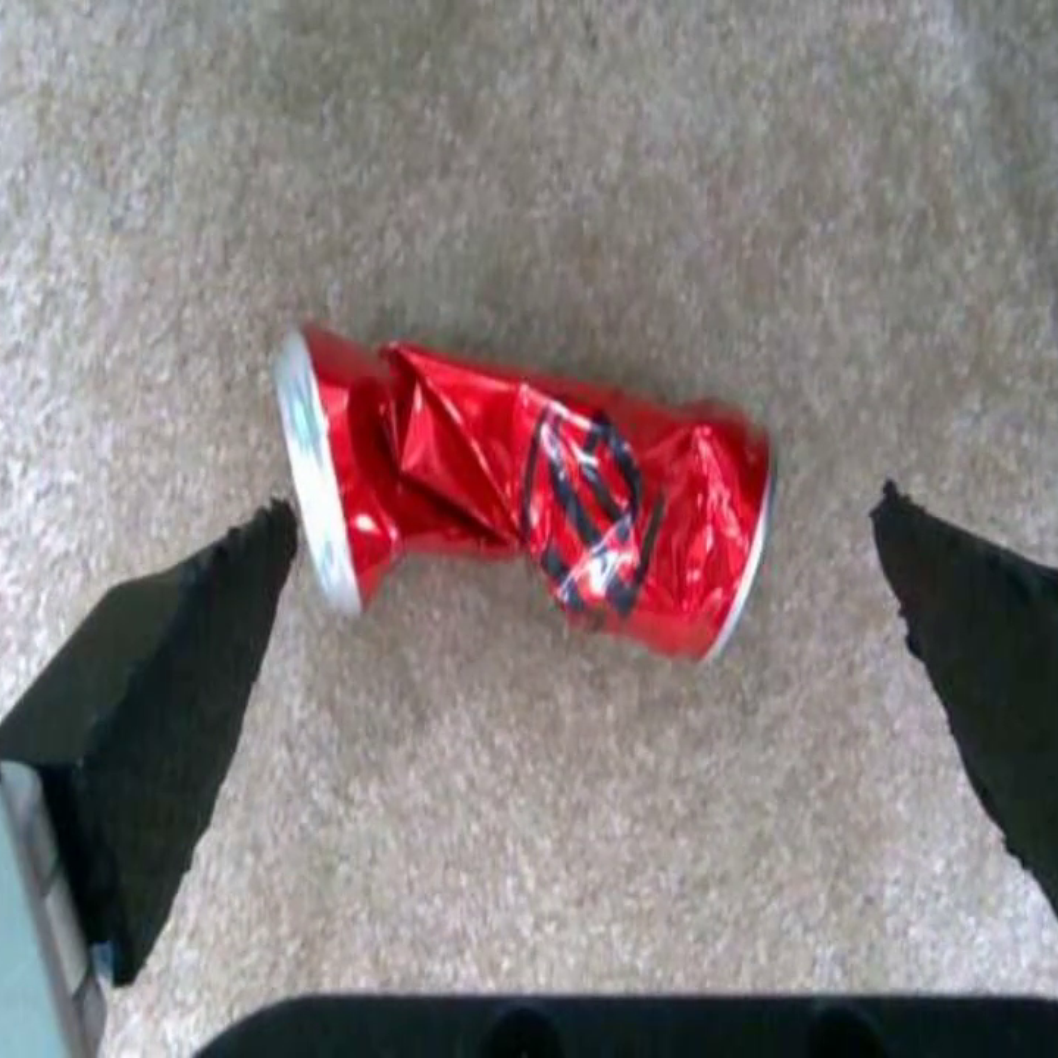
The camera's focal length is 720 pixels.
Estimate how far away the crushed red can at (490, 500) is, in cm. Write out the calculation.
Physical size ≈ 11.0 cm
Edges: (288, 461), (764, 553)
Apparent size = √((764 - 288)² + (553 - 461)²) = 485 px
Depth = focal length × physical size / apparent size = 720 × 11.0 / 485 = 16.3 cm
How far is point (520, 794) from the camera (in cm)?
20.7
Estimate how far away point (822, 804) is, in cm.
22.7
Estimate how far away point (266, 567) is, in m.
0.119
